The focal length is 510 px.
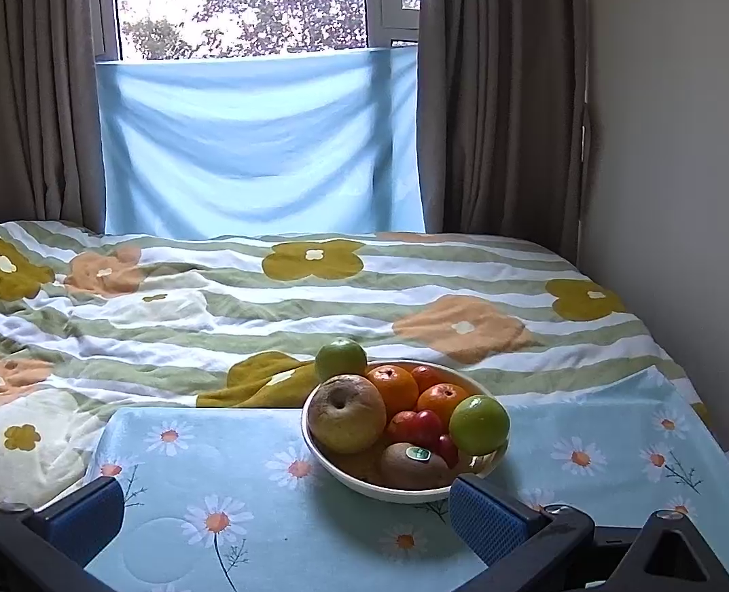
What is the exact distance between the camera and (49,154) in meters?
1.409

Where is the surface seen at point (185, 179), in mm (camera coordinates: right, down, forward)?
(-615, -426, 1686)

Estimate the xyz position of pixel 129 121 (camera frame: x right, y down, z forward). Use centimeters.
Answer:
(-79.1, -64.0, 157.0)

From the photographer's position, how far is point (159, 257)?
1305 millimetres

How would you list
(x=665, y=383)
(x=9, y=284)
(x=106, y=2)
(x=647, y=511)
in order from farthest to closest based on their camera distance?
1. (x=106, y=2)
2. (x=9, y=284)
3. (x=665, y=383)
4. (x=647, y=511)

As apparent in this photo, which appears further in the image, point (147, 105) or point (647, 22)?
point (147, 105)

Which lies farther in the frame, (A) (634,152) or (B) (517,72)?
(B) (517,72)

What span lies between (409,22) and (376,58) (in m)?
0.183

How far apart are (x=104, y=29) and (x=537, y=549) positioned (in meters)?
1.896

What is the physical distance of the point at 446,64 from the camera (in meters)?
1.473

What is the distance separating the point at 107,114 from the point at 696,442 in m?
1.844

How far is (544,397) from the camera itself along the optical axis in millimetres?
853

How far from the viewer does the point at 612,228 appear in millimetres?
1435

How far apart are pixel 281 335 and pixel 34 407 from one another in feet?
1.696

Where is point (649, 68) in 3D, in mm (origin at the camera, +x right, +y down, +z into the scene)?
(796, -640, 1127)

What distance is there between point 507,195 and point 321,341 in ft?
3.174

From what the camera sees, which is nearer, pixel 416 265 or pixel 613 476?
pixel 613 476

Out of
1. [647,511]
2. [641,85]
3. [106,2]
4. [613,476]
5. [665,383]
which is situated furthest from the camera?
[106,2]

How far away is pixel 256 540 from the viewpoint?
1.234ft

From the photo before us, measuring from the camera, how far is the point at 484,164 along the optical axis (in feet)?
5.290

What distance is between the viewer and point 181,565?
344 millimetres

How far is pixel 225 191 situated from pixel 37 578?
1764 millimetres

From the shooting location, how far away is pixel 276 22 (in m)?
1.546
